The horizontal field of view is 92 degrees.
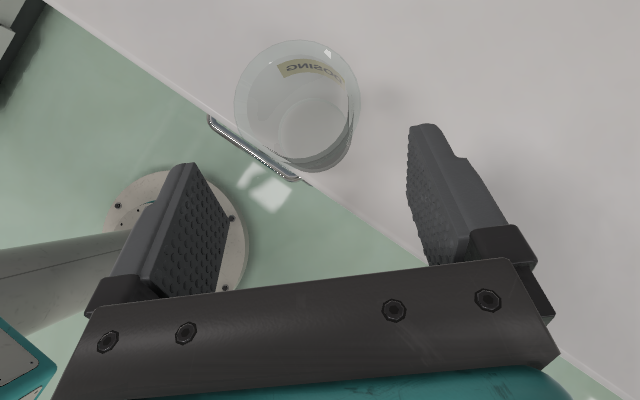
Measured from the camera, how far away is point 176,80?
0.216 metres

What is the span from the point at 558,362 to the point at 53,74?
6.844 feet

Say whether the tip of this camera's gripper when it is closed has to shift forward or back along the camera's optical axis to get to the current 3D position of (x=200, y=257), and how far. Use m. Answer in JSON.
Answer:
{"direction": "back", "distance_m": 0.017}

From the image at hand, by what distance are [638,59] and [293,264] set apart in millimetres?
1013

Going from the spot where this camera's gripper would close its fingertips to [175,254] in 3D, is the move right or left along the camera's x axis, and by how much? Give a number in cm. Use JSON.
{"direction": "left", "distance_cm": 4.1}

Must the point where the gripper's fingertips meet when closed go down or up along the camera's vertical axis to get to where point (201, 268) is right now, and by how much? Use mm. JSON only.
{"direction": "down", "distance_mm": 34}

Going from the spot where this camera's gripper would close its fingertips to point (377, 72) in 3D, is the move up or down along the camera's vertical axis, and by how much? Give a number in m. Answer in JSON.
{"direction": "up", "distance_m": 0.075}

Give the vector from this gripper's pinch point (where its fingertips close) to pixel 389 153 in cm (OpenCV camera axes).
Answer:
(5.1, -2.2, 7.2)

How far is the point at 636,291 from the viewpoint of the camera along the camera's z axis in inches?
7.53

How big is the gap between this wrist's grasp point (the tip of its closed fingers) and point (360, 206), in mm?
82

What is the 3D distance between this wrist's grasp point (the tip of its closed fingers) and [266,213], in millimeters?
1000

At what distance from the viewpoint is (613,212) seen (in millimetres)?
191

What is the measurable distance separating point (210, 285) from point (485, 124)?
0.611 feet

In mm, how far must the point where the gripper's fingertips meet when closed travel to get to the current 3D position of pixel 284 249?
1002

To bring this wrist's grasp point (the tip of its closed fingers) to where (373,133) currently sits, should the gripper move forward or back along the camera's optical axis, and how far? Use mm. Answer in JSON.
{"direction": "forward", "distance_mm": 73}

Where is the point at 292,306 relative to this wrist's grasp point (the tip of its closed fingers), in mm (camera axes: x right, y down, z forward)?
(-1, 31, -66)

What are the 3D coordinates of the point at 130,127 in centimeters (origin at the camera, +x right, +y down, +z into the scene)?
(-70.8, -27.1, 115.2)

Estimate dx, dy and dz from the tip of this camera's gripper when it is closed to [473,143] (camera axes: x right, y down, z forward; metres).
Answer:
(0.104, -0.028, 0.067)

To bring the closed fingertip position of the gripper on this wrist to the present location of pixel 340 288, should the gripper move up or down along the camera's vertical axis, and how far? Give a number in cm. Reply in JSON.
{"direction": "down", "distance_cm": 2.7}

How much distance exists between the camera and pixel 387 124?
8.00 inches
